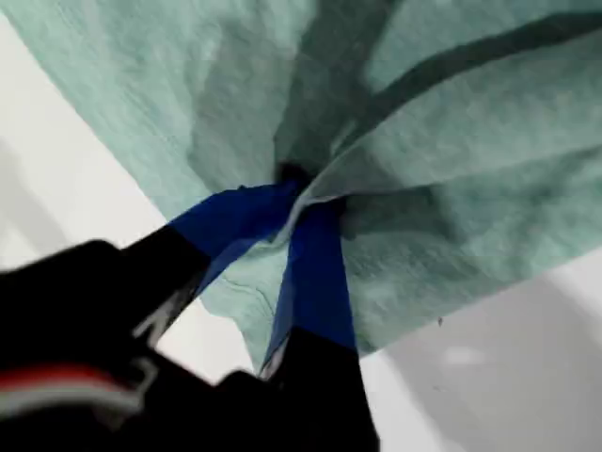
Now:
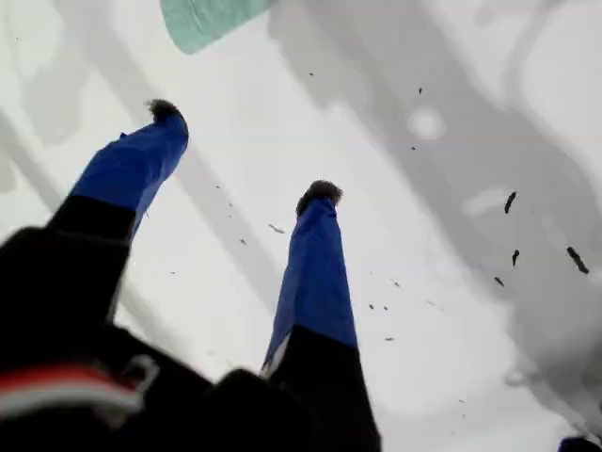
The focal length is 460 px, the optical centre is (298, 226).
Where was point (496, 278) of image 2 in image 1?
out of view
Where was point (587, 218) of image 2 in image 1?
out of view
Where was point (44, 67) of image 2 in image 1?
out of view
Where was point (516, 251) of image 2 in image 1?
out of view
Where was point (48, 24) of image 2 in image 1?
out of view
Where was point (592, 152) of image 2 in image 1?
out of view
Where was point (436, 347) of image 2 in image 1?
out of view
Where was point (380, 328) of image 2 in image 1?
out of view
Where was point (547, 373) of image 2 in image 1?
out of view
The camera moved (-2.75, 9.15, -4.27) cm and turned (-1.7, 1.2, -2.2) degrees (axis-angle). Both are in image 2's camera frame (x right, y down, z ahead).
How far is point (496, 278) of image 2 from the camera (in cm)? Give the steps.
In image 1: out of view, so can't triangulate
Estimated depth ≈ 23.2 cm
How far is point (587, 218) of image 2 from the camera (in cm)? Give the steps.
In image 1: out of view, so can't triangulate
Estimated depth ≈ 19.8 cm
